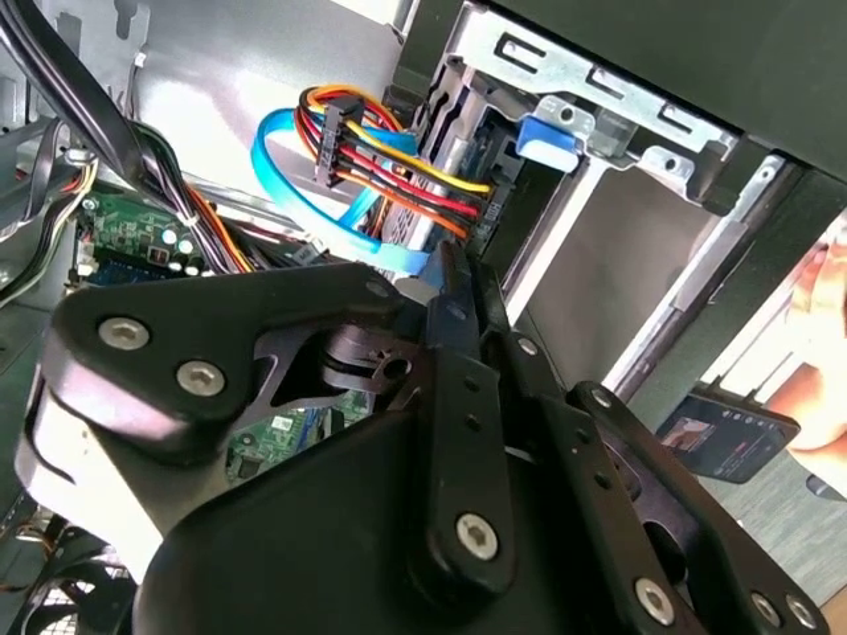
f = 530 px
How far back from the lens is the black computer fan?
32.8 cm
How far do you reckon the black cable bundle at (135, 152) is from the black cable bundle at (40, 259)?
16.0 cm
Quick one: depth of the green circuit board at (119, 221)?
28.7 cm
